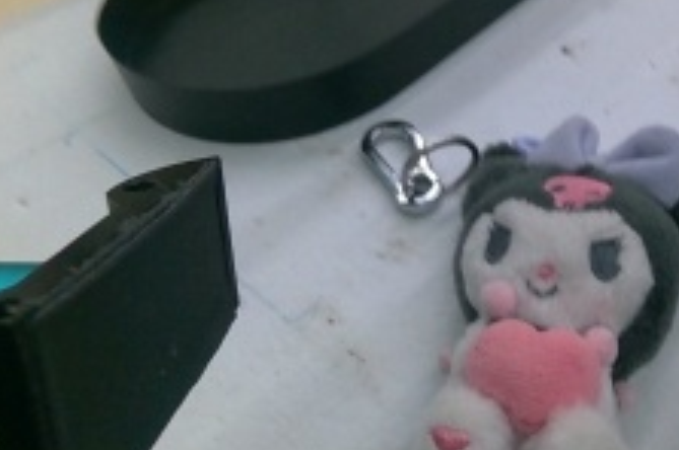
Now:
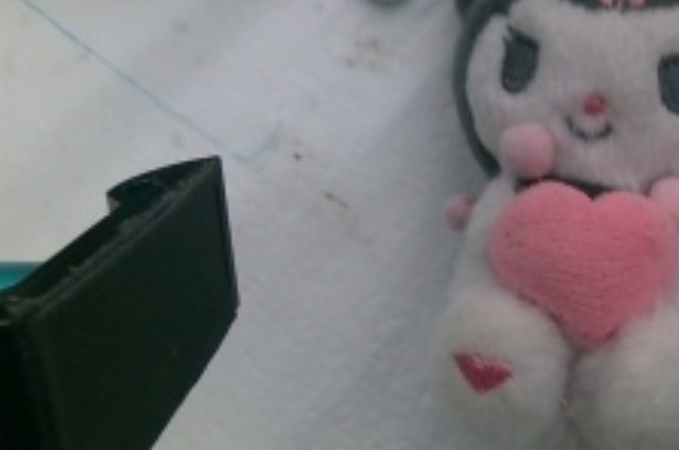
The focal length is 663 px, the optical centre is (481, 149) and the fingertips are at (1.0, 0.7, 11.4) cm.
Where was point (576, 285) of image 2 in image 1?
[519, 381]
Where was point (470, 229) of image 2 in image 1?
[453, 361]
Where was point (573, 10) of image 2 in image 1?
[536, 210]
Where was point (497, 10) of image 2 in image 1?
[486, 210]
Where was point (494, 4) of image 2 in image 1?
[485, 207]
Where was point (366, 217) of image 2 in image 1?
[378, 371]
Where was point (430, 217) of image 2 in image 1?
[428, 374]
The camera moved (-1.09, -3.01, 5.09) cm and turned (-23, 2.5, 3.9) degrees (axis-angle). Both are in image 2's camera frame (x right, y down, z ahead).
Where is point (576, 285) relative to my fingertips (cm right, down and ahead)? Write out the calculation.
Same point in image 1: (519, 381)
Lens distortion: small
With the camera's turn undone = (519, 381) rotated by (23, -2.5, -3.9) degrees = (494, 104)
Disparity in y = 104 − 285 = -181 px
Pixels from centre = 104 − 149 = -45 px
Depth = (focal length × move down − pixels from centre × move ahead) / disparity = (663 × (-3.01) − (-45) × 5.09) / (-181) = (-1995.63 − (-229.05)) / (-181) = -1766.58 / (-181) = 9.8 cm
Right of the camera = (x − centre x) × depth / focal length = (576 − 481) × 9.8 / 663 = 1.4 cm
Down from the camera = (y − centre y) × depth / focal length = (285 − 149) × 9.8 / 663 = 2.0 cm
From the fingertips = (right, down, depth) − fingertips = (1.4, 2.0, 9.8) − (1.0, 0.7, 11.4) = (0.4, 1.3, -1.6) cm
If I closed now, would that point be between the fingertips? yes
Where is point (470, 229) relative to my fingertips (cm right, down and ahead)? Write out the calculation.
Same point in image 1: (453, 361)
Lens distortion: small
With the camera's turn undone = (453, 361) rotated by (23, -2.5, -3.9) degrees = (430, 91)
Disparity in y = 91 − 229 = -138 px
Pixels from centre = 91 − 149 = -58 px
Depth = (focal length × move down − pixels from centre × move ahead) / disparity = (663 × (-3.01) − (-58) × 5.09) / (-138) = (-1995.63 − (-295.22)) / (-138) = -1700.41 / (-138) = 12.3 cm
Right of the camera = (x − centre x) × depth / focal length = (470 − 481) × 12.3 / 663 = -0.2 cm
Down from the camera = (y − centre y) × depth / focal length = (229 − 149) × 12.3 / 663 = 1.5 cm
From the fingertips = (right, down, depth) − fingertips = (-0.2, 1.5, 12.3) − (1.0, 0.7, 11.4) = (-1.2, 0.8, 0.9) cm
If I closed now, would that point be between the fingertips? maybe
